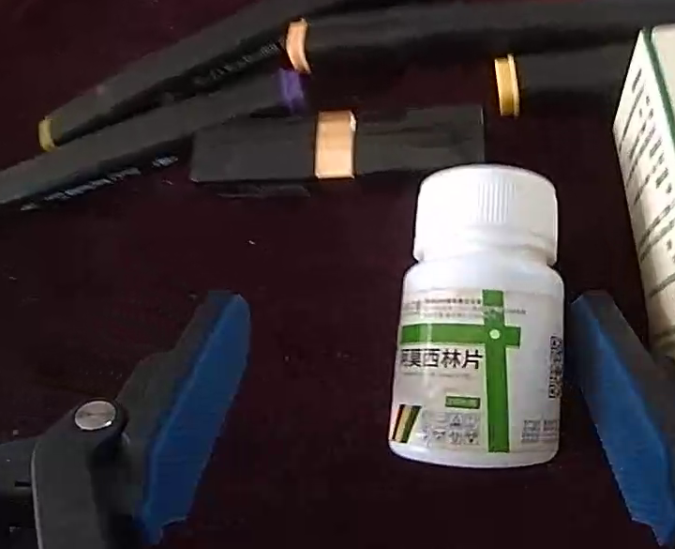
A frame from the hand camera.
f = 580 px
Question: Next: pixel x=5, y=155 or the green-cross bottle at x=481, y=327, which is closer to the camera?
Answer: the green-cross bottle at x=481, y=327

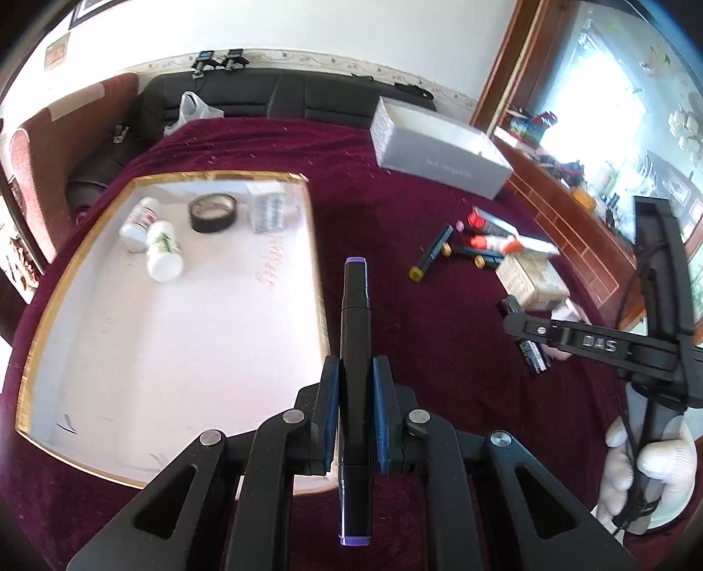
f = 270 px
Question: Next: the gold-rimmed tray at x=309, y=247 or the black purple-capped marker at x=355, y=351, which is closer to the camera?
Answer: the black purple-capped marker

